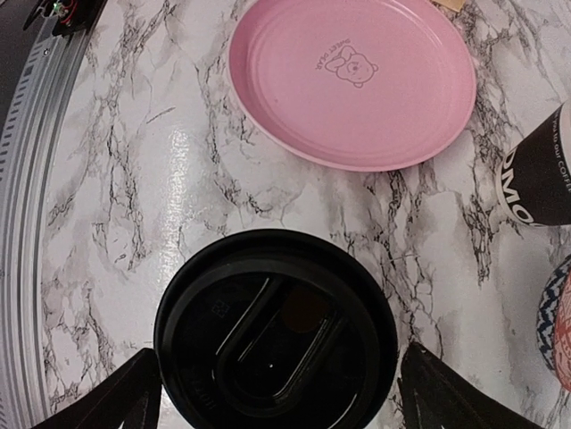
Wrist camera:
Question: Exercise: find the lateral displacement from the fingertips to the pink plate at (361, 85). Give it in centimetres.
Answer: Right by 6.6 cm.

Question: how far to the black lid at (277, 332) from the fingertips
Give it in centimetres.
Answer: Approximately 1.4 cm.

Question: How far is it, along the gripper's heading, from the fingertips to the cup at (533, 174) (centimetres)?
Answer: Approximately 8.3 cm.

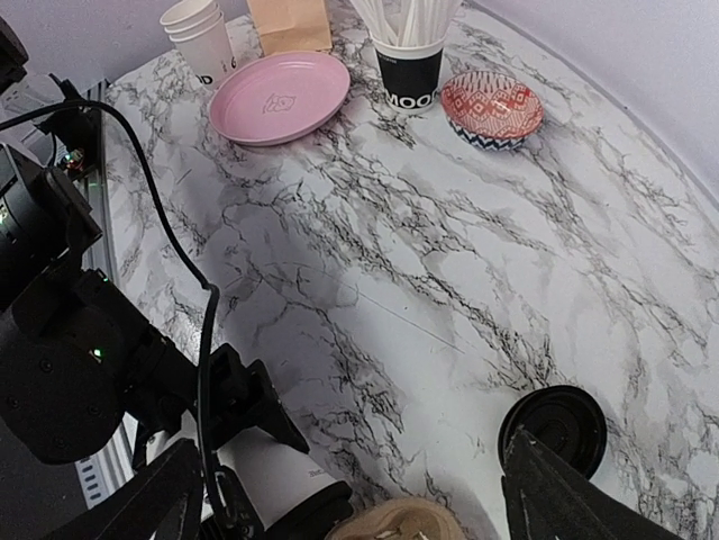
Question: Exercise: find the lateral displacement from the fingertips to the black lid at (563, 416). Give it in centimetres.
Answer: Right by 17.3 cm.

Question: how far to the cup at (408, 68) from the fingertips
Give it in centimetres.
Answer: Approximately 40.7 cm.

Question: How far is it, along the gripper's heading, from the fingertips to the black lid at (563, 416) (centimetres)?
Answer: Approximately 12.5 cm.

